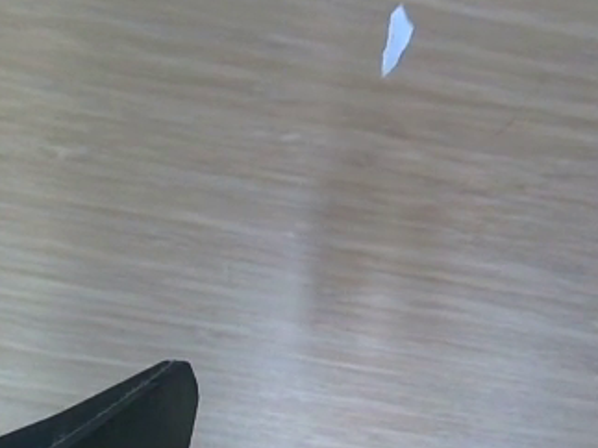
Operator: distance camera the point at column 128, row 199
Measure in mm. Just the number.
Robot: 330
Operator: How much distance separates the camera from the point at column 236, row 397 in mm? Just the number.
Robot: 325
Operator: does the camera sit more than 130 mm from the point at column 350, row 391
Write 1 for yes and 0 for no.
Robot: 1
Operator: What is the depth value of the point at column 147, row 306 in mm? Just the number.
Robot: 329
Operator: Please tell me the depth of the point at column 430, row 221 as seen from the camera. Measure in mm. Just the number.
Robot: 315
